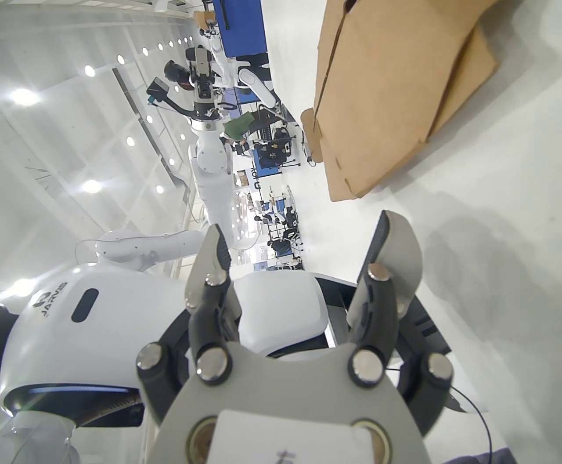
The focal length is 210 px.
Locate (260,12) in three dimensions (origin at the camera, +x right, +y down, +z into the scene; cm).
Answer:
(-18.8, -121.1, 113.1)

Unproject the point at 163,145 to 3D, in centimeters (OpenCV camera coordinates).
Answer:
(-386.8, -235.4, 608.3)

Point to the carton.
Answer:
(386, 100)

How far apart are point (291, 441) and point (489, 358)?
119 mm

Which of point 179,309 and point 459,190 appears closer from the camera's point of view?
point 459,190

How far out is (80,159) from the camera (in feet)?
12.626

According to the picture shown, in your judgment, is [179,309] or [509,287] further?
[179,309]

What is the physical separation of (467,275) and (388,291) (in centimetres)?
6.3

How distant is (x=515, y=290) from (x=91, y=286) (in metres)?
0.569

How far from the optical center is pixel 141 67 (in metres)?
4.967

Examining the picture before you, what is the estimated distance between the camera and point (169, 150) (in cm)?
634.1

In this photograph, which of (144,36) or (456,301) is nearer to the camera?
(456,301)

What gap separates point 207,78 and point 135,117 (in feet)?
21.616

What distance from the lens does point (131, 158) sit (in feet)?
16.474

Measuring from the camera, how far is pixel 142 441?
8.440 ft

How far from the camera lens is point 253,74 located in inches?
96.78

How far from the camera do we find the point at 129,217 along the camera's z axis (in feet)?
16.158

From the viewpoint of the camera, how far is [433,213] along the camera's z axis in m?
0.123
